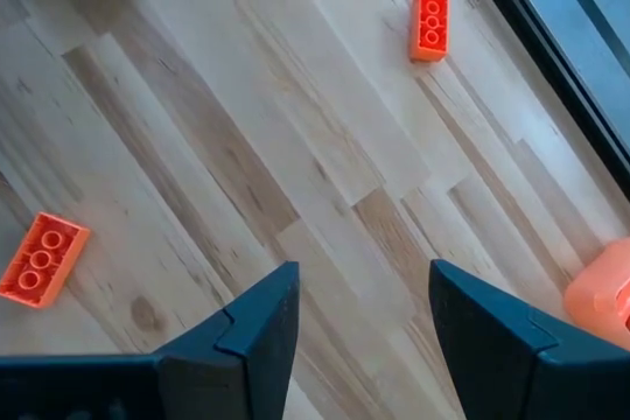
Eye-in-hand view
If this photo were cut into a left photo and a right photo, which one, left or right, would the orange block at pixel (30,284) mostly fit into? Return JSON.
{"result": "left"}
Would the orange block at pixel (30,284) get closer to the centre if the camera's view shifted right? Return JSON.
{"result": "no"}
